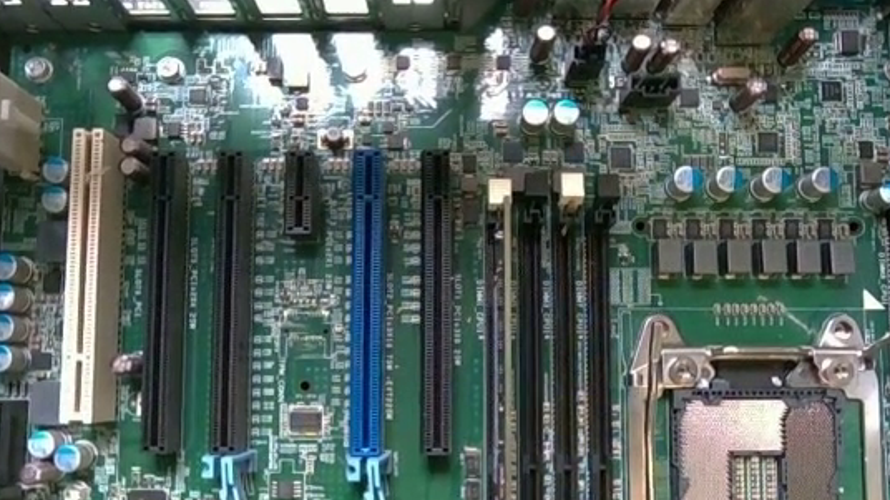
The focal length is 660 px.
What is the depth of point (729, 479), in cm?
19.4
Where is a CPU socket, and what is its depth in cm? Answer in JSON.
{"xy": [761, 487], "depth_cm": 19.4}
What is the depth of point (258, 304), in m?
0.201
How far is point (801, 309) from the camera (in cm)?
19.9
